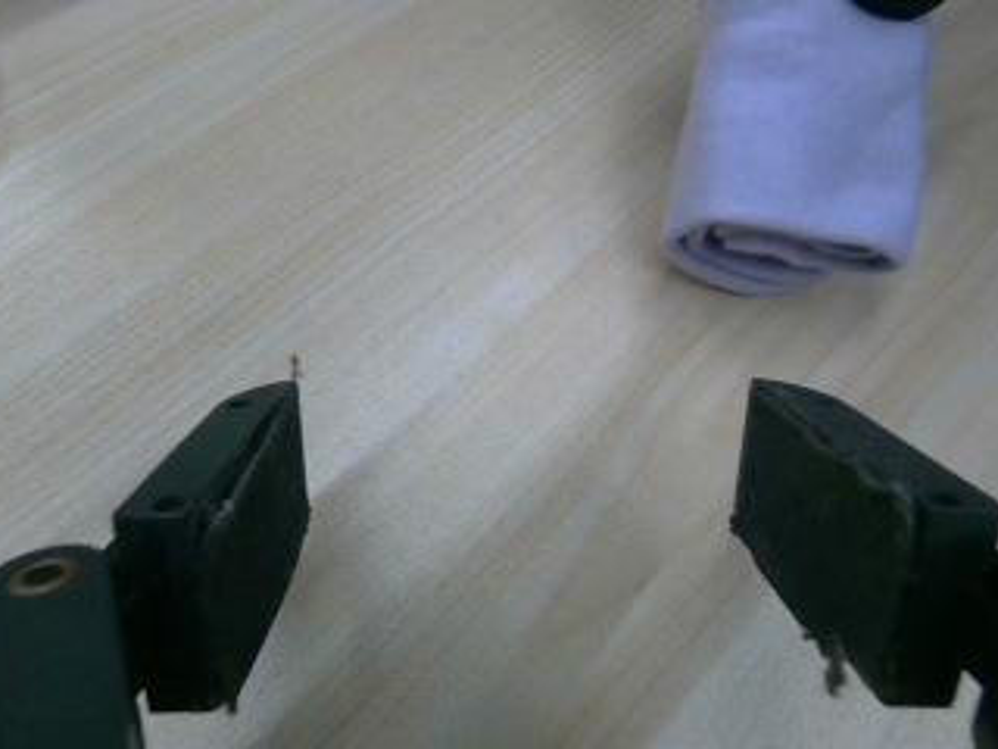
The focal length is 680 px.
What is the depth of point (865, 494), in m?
0.068
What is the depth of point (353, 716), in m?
0.102
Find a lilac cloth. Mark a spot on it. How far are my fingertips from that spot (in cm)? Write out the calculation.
Where the fingertips would meet: at (532, 413), depth ≈ 11.2 cm
Lilac cloth: at (793, 195), depth ≈ 12.1 cm
Ahead = object depth − fingertip depth = 12.1 − 11.2 = 0.9 cm
Right of the fingertips ≈ 4.8 cm
Down from the fingertips ≈ -3.9 cm
Distance = √(ahead² + right² + down²) = √(0.9² + 4.8² + (-3.9)²) = 6.2 cm
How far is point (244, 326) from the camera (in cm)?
13.0
